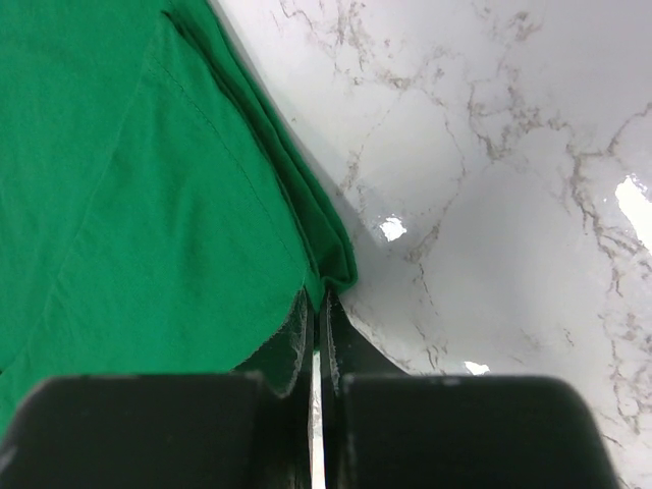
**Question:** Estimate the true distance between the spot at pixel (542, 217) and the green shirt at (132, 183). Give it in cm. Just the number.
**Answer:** 16.8

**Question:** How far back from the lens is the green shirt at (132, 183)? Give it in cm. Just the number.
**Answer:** 18.4

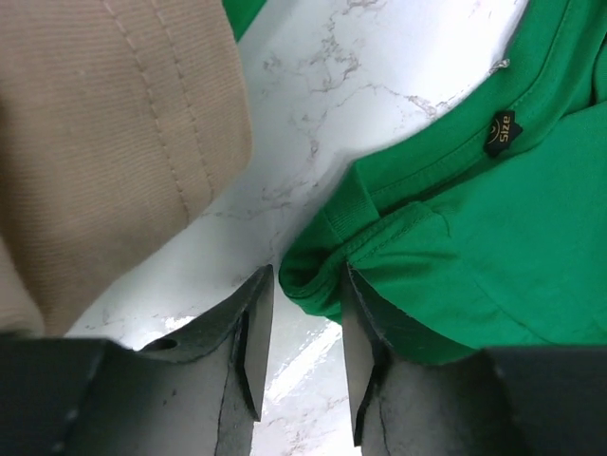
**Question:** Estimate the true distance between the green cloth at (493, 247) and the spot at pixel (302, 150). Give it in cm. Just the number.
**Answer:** 10.5

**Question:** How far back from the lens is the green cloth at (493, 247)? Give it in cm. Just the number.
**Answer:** 17.8

